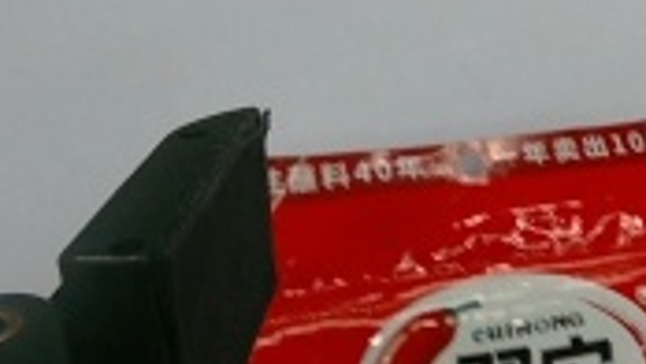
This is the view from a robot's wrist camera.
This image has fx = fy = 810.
<question>How much extra distance from the camera does the spot at pixel (432, 83) have compared with the spot at pixel (5, 343)?</question>
<answer>approximately 7.0 inches</answer>
<question>How much extra distance from the camera does the spot at pixel (413, 98) have compared with the spot at pixel (72, 343)?</question>
<answer>approximately 6.8 inches</answer>
<question>How much extra distance from the camera does the spot at pixel (321, 113) have compared with the spot at pixel (506, 295)?</question>
<answer>approximately 1.6 inches</answer>
<question>From the camera's point of view, is the spot at pixel (258, 35) more than 20 inches away?</question>
<answer>no</answer>
<question>For the log: distance between the spot at pixel (413, 98) and the spot at pixel (321, 113)?</question>
<answer>approximately 1.1 inches</answer>
<question>In the actual world, the spot at pixel (506, 295) is how far from the spot at pixel (258, 35)?</question>
<answer>approximately 4.7 inches</answer>
